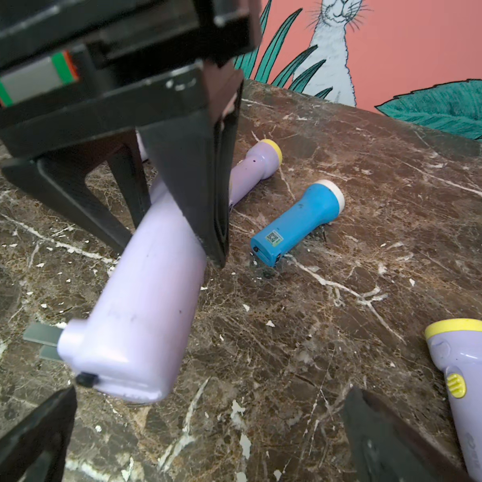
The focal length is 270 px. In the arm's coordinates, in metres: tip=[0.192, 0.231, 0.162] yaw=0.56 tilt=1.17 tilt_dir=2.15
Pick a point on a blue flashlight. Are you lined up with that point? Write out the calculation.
Blue flashlight: at (299, 221)
Going straight down, the gripper lands at: (218, 453)
Offset right in the picture ≈ 0.096 m
Offset up in the picture ≈ 0.196 m
Picture right, in the arm's axes = (cos(yaw), sin(yaw)) = (cos(0.56), sin(0.56)) = (0.847, 0.531)
Picture up, in the arm's axes = (-sin(yaw), cos(yaw)) = (-0.531, 0.847)
Move = offset right · picture right + offset up · picture up = 0.096 · (0.847, 0.531) + 0.196 · (-0.531, 0.847) = (-0.023, 0.217) m
New position = tip + move = (0.192, 0.231) + (-0.023, 0.217) = (0.169, 0.448) m
Distance to move = √((-0.023)² + 0.217²) = 0.218 m
Lined up (within 0.02 m)? 0.218 ≥ 0.02, so no
